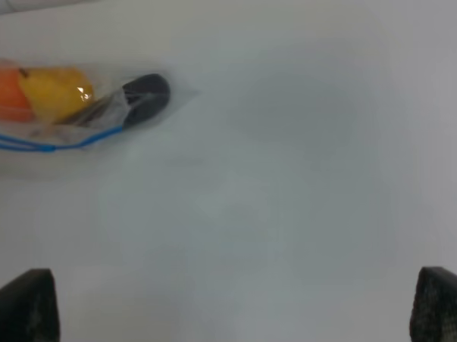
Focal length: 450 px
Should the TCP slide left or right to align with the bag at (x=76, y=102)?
Left, judging by the image.
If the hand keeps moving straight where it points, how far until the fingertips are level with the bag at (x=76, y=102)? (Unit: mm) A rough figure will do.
Around 399 millimetres to go.
